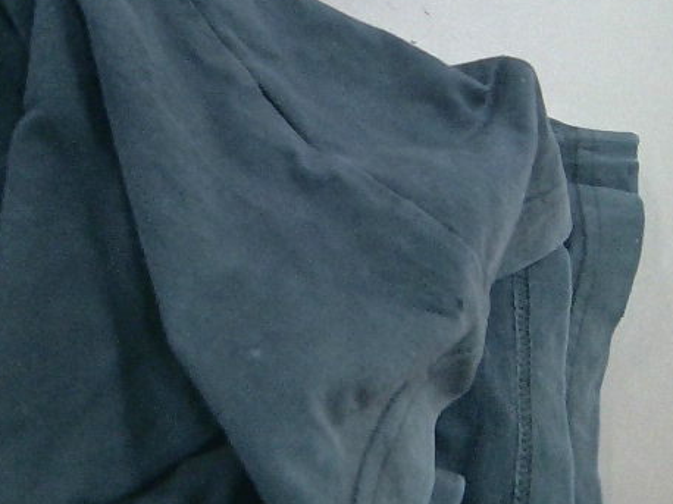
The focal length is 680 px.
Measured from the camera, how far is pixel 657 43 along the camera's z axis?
0.355 metres

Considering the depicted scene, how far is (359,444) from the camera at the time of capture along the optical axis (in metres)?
0.177

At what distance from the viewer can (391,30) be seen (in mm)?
303

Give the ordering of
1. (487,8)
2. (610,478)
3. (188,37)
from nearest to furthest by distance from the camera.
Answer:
(188,37) → (610,478) → (487,8)

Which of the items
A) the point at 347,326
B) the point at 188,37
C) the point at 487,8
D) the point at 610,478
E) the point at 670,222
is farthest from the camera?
the point at 487,8

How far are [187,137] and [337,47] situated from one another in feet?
0.213

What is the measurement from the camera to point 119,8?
0.657ft

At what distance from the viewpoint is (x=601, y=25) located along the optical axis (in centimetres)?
34.8

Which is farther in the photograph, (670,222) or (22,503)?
(670,222)

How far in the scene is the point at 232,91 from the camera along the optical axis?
20.2cm

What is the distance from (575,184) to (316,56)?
0.408 feet

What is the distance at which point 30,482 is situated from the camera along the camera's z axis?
183 mm

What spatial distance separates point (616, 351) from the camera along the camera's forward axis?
0.882 feet

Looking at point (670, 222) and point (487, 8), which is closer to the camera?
point (670, 222)

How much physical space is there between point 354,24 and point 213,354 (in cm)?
12.5

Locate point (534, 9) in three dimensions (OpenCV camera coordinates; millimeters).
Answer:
(98, -120, 338)

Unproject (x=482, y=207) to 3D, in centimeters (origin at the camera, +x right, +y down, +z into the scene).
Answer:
(4.1, -1.3, 19.4)

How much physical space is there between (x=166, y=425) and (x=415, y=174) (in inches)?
3.93

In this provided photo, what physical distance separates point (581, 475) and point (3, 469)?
0.577 ft

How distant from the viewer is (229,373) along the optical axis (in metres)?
0.176

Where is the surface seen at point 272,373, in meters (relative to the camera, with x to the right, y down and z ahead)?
(-0.017, 0.031, 0.176)

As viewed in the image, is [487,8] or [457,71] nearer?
[457,71]
